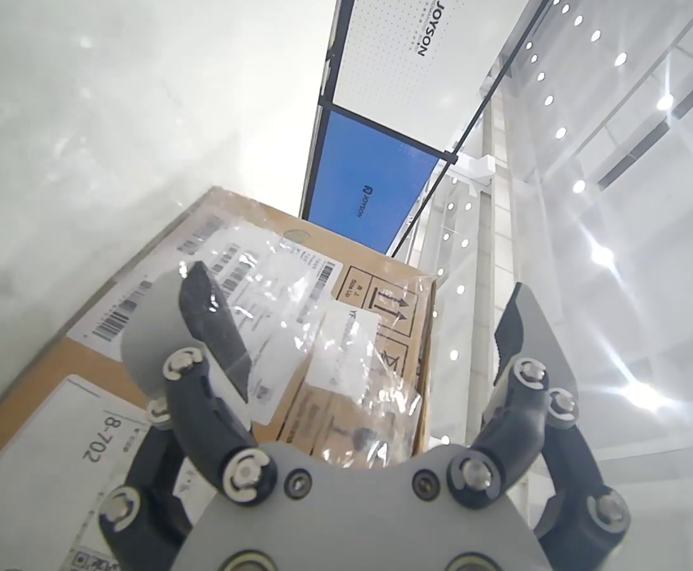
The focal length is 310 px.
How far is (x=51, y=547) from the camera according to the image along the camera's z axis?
9.6cm

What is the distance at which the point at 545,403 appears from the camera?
75mm

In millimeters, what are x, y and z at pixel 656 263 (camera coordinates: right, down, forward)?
(3974, -263, 3478)

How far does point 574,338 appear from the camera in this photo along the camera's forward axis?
14.437ft

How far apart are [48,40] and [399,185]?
8.646ft

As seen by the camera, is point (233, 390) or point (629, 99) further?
point (629, 99)

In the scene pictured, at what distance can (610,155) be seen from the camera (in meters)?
4.242

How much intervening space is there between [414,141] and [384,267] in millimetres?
2341

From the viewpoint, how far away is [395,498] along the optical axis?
0.188ft

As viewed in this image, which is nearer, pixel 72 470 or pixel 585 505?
pixel 585 505

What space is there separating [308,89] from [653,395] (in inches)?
199.31

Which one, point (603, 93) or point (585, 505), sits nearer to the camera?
point (585, 505)

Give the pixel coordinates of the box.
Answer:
[30, 393]

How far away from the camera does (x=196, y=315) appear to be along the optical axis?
9.3cm

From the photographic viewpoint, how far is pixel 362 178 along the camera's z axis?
2.594 m

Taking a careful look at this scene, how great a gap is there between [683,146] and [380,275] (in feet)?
18.539

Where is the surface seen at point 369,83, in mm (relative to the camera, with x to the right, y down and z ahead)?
(151, -1405, 2008)

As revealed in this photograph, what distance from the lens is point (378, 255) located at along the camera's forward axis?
0.205 meters
